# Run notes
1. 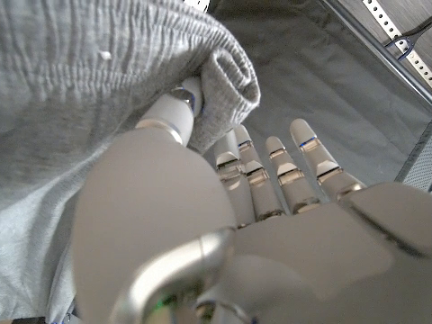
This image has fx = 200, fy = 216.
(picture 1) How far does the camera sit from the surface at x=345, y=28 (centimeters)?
Approximately 60.6 cm

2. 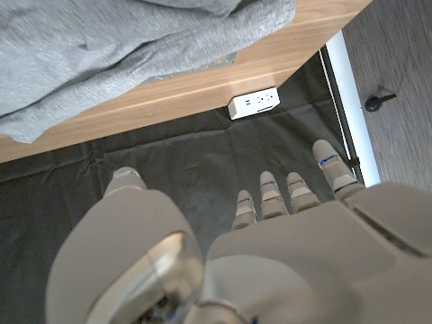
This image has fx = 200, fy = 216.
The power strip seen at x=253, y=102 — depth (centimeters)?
Approximately 59.9 cm

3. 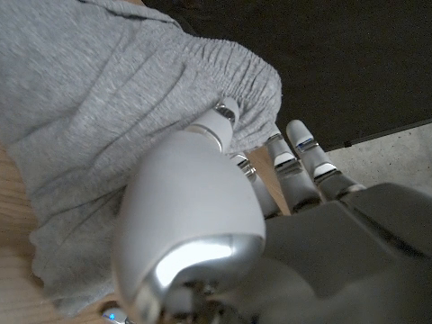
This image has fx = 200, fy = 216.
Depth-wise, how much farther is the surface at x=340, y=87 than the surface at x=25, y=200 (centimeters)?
Approximately 40.1 cm

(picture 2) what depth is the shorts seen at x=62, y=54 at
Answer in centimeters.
Approximately 21.6 cm

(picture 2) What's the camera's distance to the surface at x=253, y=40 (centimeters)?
Approximately 23.0 cm

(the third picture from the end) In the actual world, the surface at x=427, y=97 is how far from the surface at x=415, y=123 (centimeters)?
Approximately 7.1 cm

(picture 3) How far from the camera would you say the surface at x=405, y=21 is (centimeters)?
Approximately 42.7 cm

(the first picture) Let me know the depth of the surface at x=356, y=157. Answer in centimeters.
Approximately 59.6 cm

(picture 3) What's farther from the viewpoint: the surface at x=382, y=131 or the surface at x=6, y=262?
The surface at x=382, y=131

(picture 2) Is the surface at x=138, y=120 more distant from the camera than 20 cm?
Yes

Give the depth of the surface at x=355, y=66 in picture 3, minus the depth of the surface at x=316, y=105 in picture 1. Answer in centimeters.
-8.9 cm

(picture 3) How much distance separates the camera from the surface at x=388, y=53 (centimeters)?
Approximately 48.9 cm

